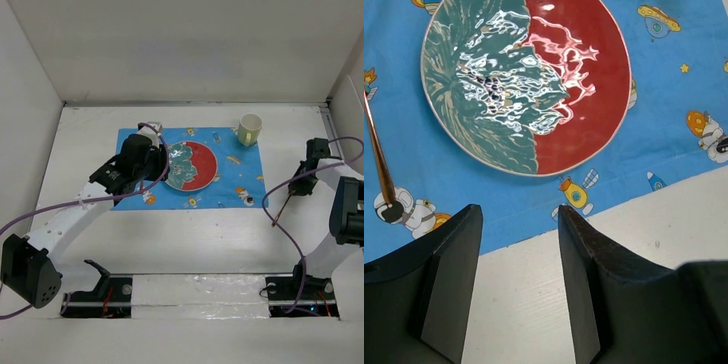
Verify: TCP axis passes within 4cm of the plate at (526, 73). Return a boolean.
Answer: false
Would you say the copper fork at (365, 109) is left or right of the gripper?
Answer: left
How far away from the viewer does the copper fork at (365, 109) sit? In cm, please.
Answer: 29.5
How much farther forward along the gripper's axis is the plate at (526, 73) than the fingertips? In cm, please.
Answer: 20.6
